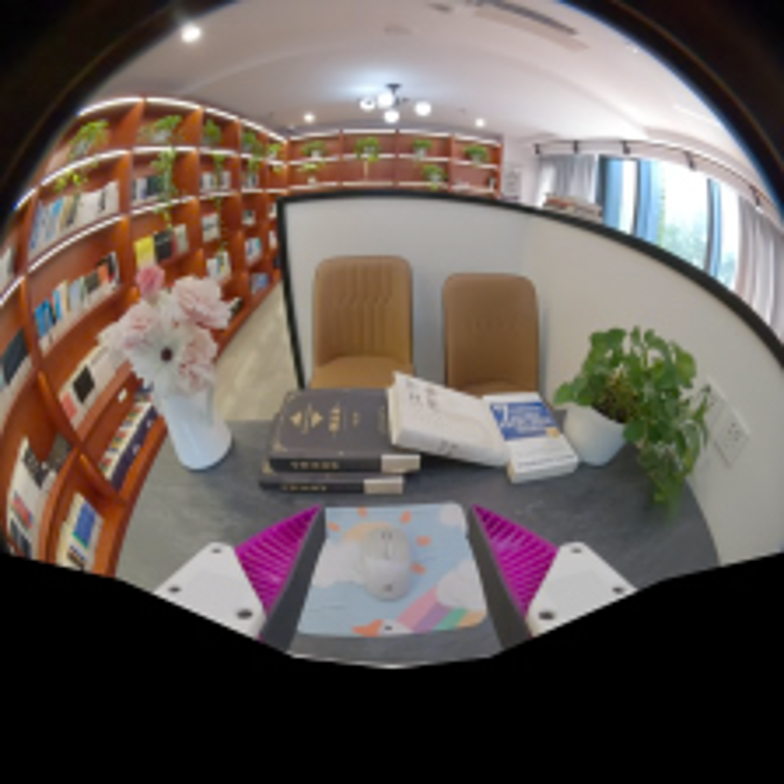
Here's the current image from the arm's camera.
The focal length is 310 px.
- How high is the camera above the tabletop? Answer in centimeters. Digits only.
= 41.9
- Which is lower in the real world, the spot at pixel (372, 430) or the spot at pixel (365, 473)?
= spot at pixel (365, 473)
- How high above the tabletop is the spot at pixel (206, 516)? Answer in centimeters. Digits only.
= 0.0
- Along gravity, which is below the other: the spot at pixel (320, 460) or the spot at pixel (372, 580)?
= spot at pixel (372, 580)
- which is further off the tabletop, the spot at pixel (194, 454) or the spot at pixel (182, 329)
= spot at pixel (182, 329)
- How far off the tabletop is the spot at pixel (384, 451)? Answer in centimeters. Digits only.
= 6.5
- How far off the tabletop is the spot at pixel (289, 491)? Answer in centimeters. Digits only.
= 0.0
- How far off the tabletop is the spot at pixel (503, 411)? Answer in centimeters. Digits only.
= 2.6
